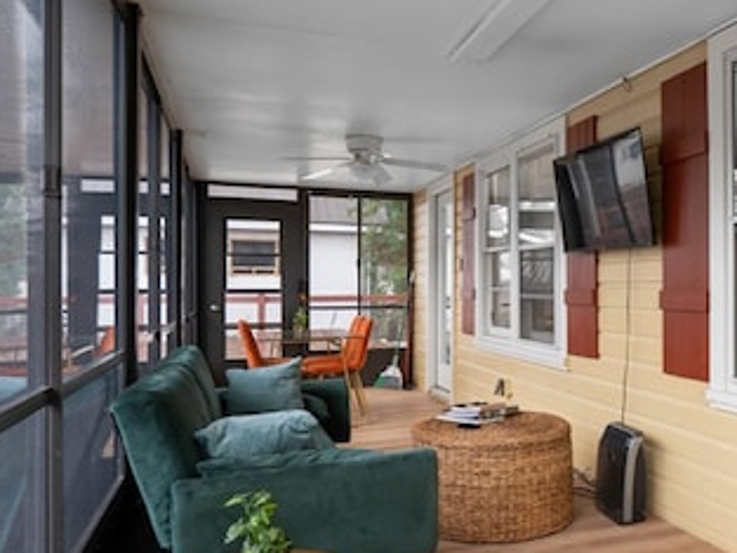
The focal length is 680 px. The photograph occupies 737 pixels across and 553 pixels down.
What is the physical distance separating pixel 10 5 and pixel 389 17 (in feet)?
5.92

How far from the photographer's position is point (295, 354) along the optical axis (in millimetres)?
8274

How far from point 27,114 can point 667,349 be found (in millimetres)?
3043

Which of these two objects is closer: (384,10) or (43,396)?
(43,396)

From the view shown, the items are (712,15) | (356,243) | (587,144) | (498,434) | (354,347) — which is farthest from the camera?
(356,243)

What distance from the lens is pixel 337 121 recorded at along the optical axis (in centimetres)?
538

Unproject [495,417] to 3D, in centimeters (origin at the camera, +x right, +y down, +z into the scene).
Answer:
(73, 80, 378)

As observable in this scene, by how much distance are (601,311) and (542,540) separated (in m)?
1.58

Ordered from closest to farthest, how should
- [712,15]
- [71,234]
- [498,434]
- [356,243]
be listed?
[71,234], [712,15], [498,434], [356,243]

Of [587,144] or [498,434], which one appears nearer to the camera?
[498,434]

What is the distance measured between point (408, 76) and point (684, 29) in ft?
5.45

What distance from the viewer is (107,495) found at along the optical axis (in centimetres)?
307

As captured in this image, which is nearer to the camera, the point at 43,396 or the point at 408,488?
the point at 43,396

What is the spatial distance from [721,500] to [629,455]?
545 mm

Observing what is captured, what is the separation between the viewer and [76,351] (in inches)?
101

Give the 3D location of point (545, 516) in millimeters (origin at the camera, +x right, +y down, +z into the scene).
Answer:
(923, 1251, 3398)

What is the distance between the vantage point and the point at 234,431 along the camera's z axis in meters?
2.76

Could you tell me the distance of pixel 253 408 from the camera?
419 cm

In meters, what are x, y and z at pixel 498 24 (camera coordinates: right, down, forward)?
(0.62, -1.18, 3.15)

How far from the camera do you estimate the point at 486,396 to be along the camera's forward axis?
243 inches

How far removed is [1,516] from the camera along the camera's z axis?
1799 mm

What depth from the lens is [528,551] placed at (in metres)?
3.22

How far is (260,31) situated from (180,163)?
254cm
